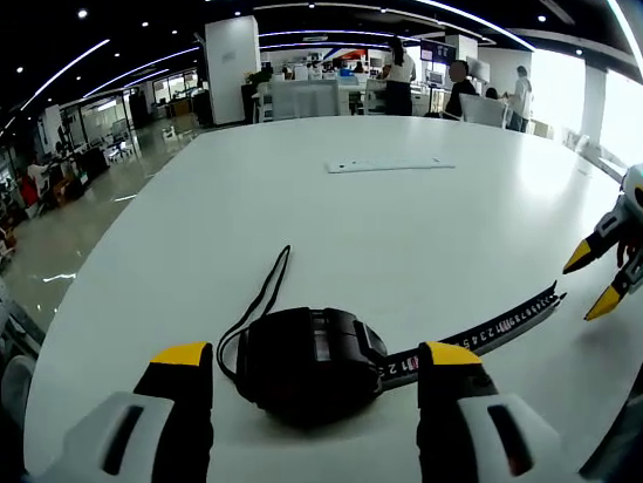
Prompt: Estimate how far the spot at (179, 102) lies from the spot at (410, 127) in the physical scene. Roughly is fine.
Response: 6.50 m

Prompt: How far back from the lens is the spot at (373, 325)? Roughly is fine.
Response: 0.21 m

Prompt: From the camera, how far is the spot at (346, 233)? Roughly is fine.
Response: 0.31 m

Prompt: Determine the distance from the spot at (361, 354) to the spot at (196, 76). Roughly is fine.
Response: 6.90 m

